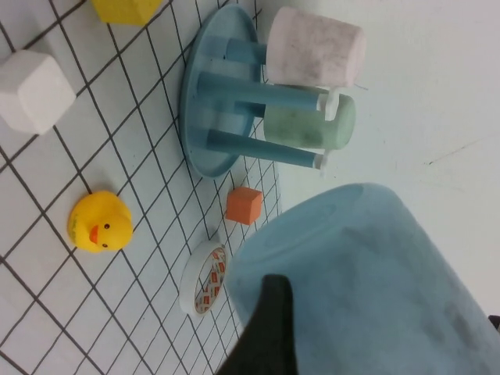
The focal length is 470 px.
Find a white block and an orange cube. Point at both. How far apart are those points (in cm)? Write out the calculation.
White block: at (33, 91), depth ≈ 26.2 cm
Orange cube: at (244, 205), depth ≈ 62.1 cm
Difference in the image plane ≈ 13.2 cm
Depth difference = 62.1 − 26.2 = 35.9 cm
Distance = √(difference in the image plane² + depth difference²) = √(13.2² + 35.9²) = 38.2 cm
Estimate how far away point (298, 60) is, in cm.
47.4
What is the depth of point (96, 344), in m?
0.420
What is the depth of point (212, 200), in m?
0.586
